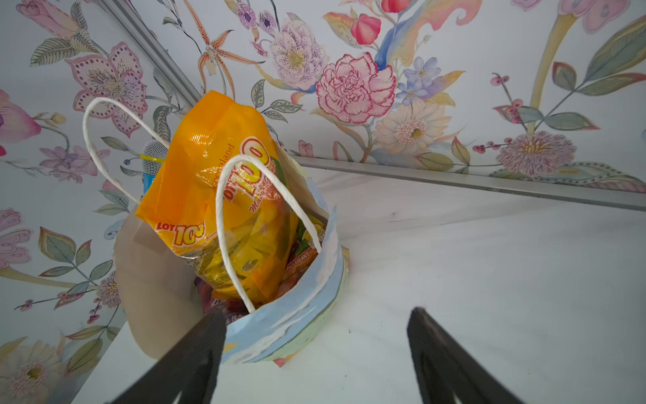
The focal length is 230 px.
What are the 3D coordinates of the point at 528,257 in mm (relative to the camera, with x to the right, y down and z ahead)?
(303, 87, 319)

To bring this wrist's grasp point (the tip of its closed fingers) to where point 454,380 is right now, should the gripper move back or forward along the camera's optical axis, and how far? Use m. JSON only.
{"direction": "back", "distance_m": 0.029}

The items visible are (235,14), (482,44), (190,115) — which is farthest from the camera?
(235,14)

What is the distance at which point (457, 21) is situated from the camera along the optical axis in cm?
28.1

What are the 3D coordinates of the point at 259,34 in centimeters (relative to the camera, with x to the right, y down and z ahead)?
(-9.8, -26.4, 40.6)

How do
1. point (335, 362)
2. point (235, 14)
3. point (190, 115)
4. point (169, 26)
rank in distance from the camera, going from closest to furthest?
1. point (190, 115)
2. point (335, 362)
3. point (235, 14)
4. point (169, 26)

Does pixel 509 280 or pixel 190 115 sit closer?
pixel 190 115

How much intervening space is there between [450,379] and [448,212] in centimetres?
37.8

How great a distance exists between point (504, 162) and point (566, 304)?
213 mm

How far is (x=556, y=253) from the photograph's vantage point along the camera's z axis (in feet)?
1.019

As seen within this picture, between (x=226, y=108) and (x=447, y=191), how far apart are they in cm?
38.9

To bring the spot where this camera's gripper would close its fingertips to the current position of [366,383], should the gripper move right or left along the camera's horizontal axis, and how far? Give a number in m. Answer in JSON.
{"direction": "right", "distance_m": 0.073}

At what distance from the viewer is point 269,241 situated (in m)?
0.227

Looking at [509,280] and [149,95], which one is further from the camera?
[149,95]

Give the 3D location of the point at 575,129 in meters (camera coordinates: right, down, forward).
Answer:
(0.369, -0.082, 0.318)

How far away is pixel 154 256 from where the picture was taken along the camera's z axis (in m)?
0.259

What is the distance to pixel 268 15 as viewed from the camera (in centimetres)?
37.2

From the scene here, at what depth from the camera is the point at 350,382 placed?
1.031 ft

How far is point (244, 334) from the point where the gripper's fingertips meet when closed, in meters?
0.114

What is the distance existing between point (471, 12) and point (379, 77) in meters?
0.136

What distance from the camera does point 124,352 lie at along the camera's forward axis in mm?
473

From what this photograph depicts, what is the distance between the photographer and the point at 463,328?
0.992 feet

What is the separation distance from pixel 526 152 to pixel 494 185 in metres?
0.065

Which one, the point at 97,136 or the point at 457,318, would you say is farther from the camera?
the point at 97,136

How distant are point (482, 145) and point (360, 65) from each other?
24.7cm

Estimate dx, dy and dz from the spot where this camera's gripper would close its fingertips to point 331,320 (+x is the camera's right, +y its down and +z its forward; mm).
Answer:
(28, 144, 271)

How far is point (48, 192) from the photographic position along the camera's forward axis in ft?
1.420
